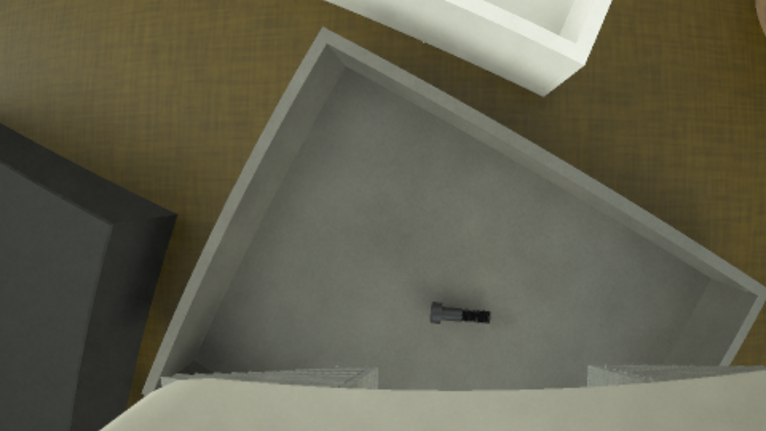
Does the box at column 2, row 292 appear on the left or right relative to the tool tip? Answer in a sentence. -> For alignment with the box at column 2, row 292, the direction of travel is left.
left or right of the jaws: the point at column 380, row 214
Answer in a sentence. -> Relative to the gripper, the point at column 380, row 214 is on the left.
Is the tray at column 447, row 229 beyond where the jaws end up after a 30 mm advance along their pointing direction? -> Yes.
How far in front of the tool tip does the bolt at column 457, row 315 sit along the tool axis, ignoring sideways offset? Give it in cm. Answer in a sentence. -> The forward distance from the fingertips along the tool axis to the bolt at column 457, row 315 is 5.9 cm.
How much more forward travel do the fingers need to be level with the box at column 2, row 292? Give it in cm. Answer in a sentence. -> Counting only the direction the gripper points, the box at column 2, row 292 is ahead of the jaw tips by 1.9 cm.
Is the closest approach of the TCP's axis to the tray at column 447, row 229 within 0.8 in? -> No.
